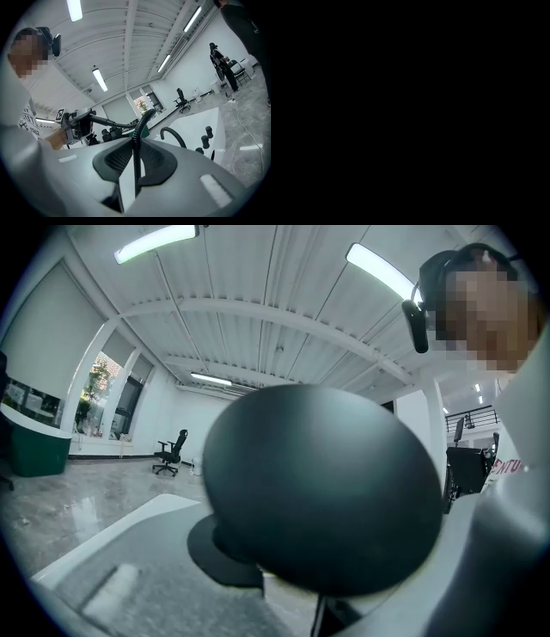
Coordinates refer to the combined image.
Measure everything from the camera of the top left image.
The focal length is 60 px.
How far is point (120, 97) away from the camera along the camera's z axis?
3896 millimetres

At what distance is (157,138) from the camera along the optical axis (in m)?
0.89

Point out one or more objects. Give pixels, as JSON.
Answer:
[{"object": "hose", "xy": [136, 139]}]

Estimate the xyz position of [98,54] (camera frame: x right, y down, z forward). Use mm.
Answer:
(-1071, -1423, 1283)

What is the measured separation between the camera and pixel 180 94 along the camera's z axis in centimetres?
274.3

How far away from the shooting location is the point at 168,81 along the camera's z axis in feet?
14.46

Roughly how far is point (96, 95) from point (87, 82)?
3.618ft

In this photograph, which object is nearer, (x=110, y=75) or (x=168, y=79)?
(x=110, y=75)

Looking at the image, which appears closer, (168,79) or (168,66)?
(168,66)

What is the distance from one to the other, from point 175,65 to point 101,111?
5318 mm

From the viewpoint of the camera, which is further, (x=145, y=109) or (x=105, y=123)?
(x=145, y=109)

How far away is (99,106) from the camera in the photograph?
3.40 m

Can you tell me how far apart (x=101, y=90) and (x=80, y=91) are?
3.554 ft

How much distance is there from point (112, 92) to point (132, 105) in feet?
4.72

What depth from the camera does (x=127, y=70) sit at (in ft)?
7.66

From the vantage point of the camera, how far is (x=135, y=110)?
149.89 inches

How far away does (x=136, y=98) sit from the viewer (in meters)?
4.08

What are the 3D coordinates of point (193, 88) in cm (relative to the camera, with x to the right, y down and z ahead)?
(333.0, -105.1, 296.1)
